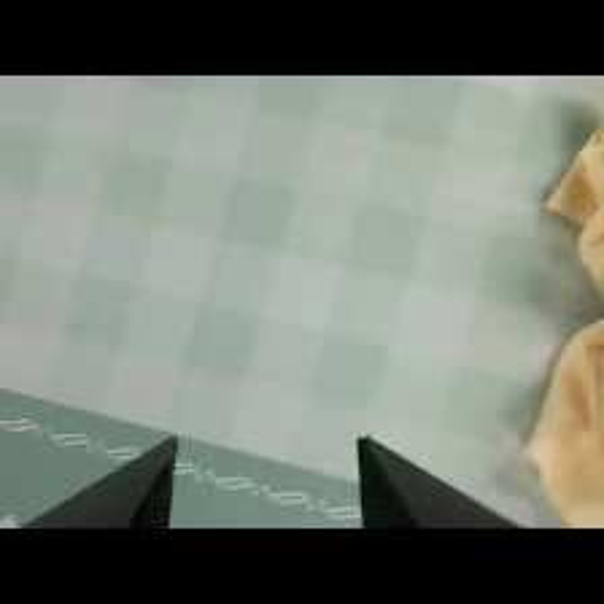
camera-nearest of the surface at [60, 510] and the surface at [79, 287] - the surface at [60, 510]
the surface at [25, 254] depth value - 16 inches
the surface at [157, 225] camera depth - 16 inches
